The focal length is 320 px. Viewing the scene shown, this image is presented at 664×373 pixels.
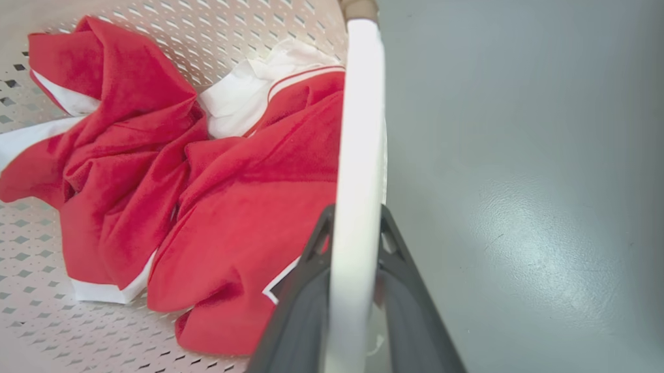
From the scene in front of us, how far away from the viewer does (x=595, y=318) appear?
0.343 metres

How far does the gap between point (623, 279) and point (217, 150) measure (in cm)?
44.0

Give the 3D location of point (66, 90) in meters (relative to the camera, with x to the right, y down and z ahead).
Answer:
(-0.176, -0.063, 0.210)

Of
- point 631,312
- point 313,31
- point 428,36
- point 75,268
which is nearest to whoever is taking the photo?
point 313,31

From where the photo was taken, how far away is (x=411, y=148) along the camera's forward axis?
41.9 cm

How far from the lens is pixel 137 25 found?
0.222 m

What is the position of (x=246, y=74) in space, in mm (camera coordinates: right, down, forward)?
(-62, -82, 236)

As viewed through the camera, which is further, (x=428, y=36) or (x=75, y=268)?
(x=428, y=36)

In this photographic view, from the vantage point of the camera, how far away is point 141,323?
0.750 feet

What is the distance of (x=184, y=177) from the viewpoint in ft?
0.760

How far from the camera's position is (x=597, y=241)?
34.5 centimetres

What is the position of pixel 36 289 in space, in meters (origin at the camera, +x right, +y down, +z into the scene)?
(-0.219, 0.077, 0.233)

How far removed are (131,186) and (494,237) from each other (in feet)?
1.243

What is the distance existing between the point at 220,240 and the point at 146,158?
85 mm

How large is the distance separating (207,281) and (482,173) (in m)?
0.338

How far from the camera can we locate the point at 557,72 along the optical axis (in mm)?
373

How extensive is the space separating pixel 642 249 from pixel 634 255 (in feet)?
0.035

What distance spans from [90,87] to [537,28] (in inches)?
18.65

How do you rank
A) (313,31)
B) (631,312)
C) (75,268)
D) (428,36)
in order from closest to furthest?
(313,31) < (75,268) < (631,312) < (428,36)

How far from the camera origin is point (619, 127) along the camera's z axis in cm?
34.5

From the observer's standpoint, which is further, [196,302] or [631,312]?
[631,312]

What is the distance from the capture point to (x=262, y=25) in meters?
0.204
